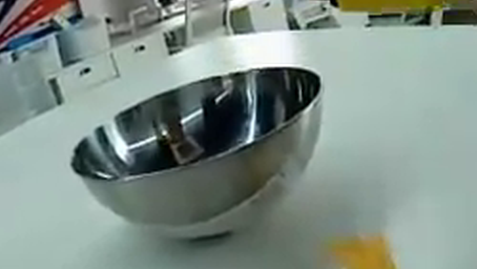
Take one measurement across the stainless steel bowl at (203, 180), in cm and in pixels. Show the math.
True span ≈ 15.7 cm
Edges: (92, 196), (320, 120)
Span in pixels = √((320 − 92)² + (196 − 120)²) = 240 px
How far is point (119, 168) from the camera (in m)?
0.335
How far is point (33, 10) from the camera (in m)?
5.989
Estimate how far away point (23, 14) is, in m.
5.955
